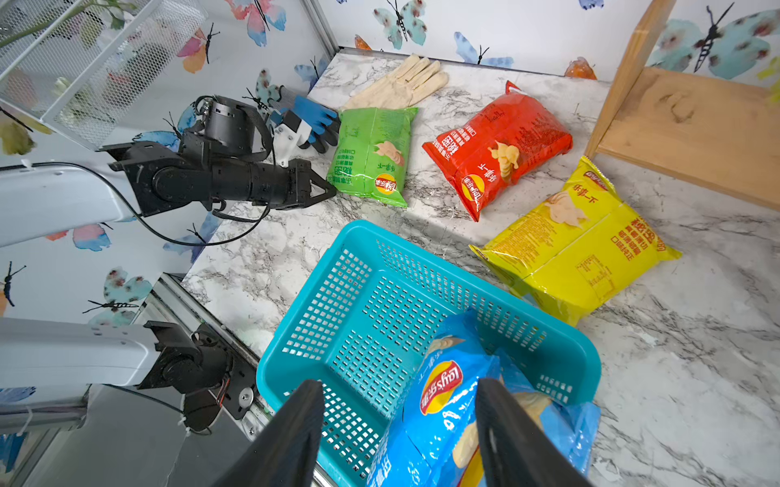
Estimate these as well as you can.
Laterally, the green chip bag at x=367, y=173 lies away from the gripper tips by 0.049 m left.
Centering the tool tip on the yellow bag at x=578, y=249 calls for a sideways translation of 0.233 m right.
In the pointing direction, the distance still to close between the jaws and the green chip bag at x=367, y=173 is 0.426 m.
Your fingertips get to the red bag at x=513, y=136 if you move the hand 0.186 m right, 0.035 m up and 0.390 m forward.
The arm's lateral step to align the jaws with the teal basket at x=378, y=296 is 0.027 m left.
The yellow bag at x=578, y=249 sits 0.345 m from the camera.
